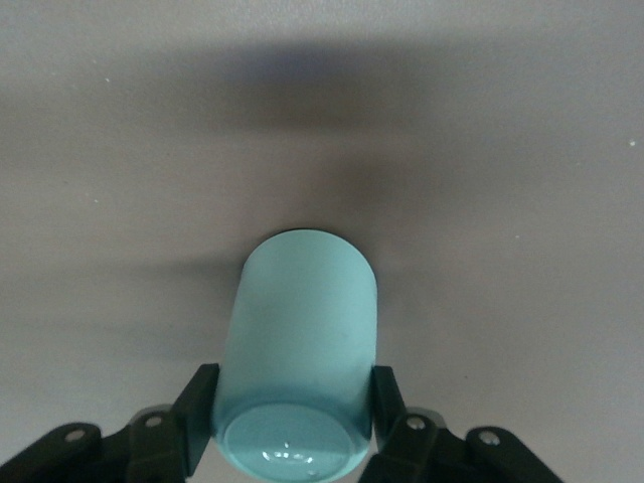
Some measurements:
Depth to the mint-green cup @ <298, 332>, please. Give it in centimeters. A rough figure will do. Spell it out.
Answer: fourteen centimetres
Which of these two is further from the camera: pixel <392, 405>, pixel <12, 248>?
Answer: pixel <12, 248>
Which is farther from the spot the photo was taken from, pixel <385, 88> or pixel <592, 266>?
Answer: pixel <592, 266>
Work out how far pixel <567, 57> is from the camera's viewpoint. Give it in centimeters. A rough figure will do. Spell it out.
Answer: fourteen centimetres
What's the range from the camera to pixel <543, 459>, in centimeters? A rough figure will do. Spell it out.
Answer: twenty-six centimetres
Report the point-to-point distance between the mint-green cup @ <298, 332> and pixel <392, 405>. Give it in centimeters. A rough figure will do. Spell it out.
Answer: four centimetres
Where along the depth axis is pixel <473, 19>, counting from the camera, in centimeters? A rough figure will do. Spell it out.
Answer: fourteen centimetres
